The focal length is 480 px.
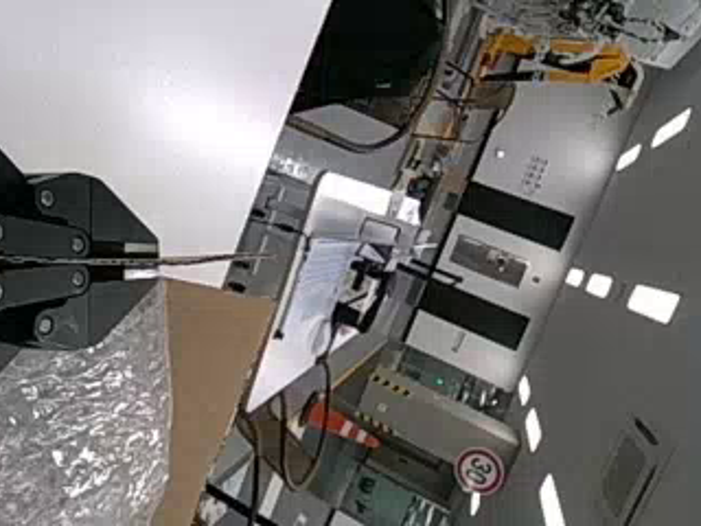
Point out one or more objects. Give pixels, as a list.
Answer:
- bubble wrap (71, 428)

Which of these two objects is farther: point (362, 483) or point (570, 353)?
point (362, 483)

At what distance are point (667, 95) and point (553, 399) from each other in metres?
5.128

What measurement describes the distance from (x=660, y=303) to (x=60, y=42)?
5.268m

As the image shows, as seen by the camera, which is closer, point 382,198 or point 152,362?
point 152,362

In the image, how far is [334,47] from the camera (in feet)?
3.643

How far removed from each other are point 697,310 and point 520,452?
170.86 inches

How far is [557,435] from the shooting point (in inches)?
233.38

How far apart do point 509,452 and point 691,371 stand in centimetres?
464.3

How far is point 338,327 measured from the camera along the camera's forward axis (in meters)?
1.548

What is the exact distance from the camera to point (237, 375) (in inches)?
11.00

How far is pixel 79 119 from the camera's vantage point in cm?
31.0

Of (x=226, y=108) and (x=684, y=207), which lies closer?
(x=226, y=108)

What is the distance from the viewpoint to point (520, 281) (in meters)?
9.393

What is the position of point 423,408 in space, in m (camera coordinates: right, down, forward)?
(1.210, 2.408, 7.834)

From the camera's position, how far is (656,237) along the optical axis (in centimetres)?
540.3

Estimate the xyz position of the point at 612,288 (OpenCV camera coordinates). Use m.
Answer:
(3.454, 0.332, 6.239)

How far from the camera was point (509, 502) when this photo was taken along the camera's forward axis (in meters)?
6.673
